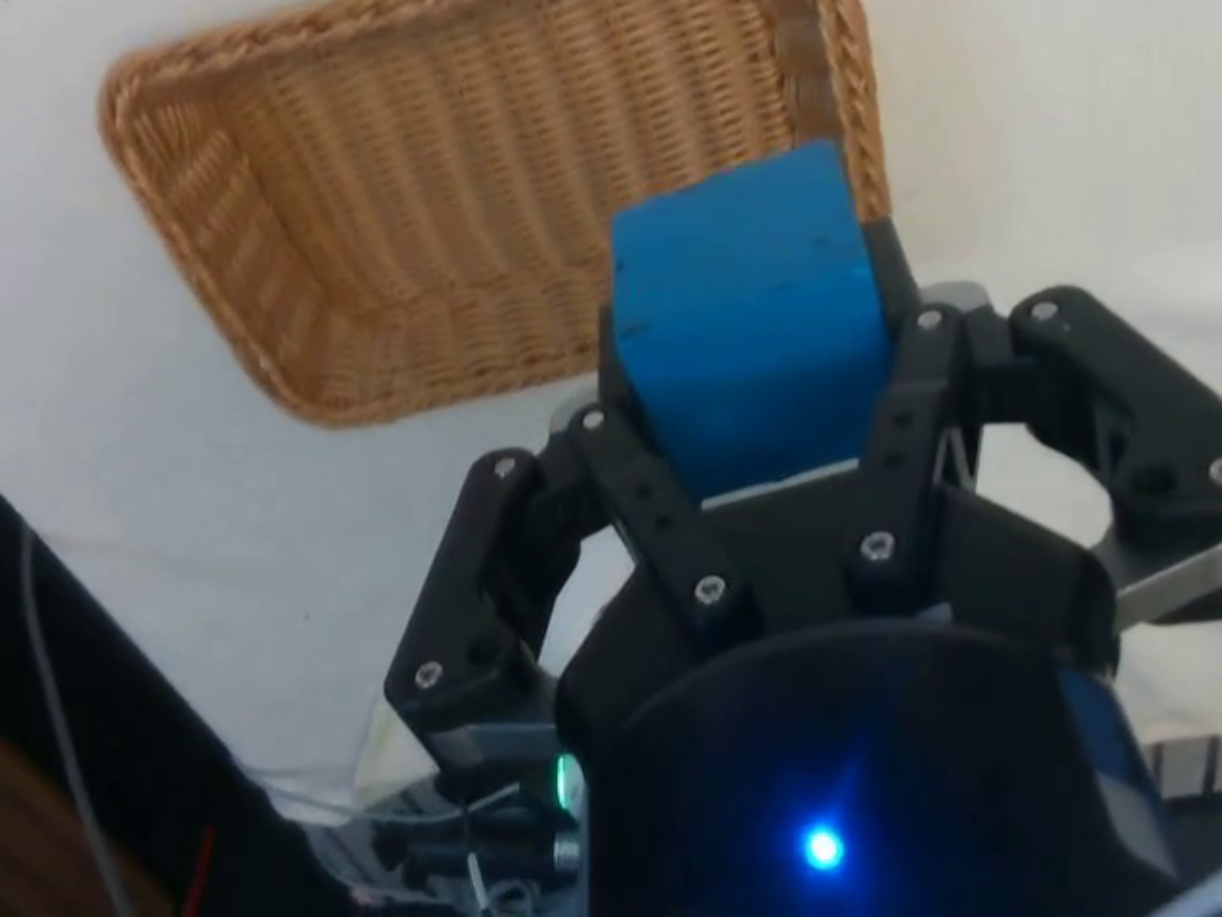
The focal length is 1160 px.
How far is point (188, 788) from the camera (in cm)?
114.3
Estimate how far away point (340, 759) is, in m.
0.870
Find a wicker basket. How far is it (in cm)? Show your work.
Position in the image: (384, 182)
Edges: (174, 256), (874, 86)
Size in the image = sqrt((874 - 174)^2 + (256 - 86)^2) = 720 px
Physical size ≈ 29.7 cm
Distance from the camera = focal length * physical size / size in the image = 1160 * 29.7 / 720 = 47.9 cm
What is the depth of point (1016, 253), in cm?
56.9
